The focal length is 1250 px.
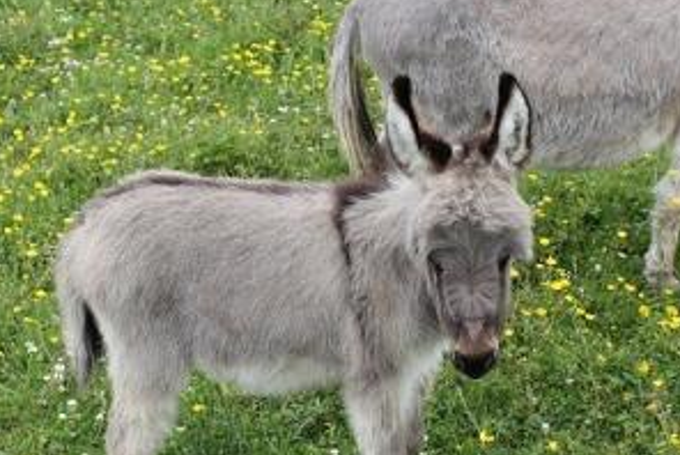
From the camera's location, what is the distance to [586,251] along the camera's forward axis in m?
7.67

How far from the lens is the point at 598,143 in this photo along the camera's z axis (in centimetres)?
720

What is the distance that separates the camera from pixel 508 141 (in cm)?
484

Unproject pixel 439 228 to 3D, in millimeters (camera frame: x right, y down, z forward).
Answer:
(372, 4, 4607)

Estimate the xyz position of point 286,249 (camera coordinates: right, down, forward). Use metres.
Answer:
(-0.22, 0.09, 5.23)

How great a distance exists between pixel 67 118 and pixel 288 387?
4803 millimetres

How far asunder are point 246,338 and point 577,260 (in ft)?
9.82

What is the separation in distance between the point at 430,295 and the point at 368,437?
28.6 inches

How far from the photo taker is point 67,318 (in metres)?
5.49

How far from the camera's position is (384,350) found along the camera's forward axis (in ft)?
16.6

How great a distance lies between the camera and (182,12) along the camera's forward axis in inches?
431

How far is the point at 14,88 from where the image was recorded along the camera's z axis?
998 cm

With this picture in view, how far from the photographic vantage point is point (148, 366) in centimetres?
524

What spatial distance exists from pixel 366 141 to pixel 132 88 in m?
3.12

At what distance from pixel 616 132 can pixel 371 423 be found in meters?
2.87

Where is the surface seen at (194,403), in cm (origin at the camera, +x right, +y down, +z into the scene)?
(-74, 90, 647)

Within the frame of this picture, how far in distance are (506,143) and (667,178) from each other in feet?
9.09

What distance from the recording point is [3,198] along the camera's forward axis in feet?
26.9
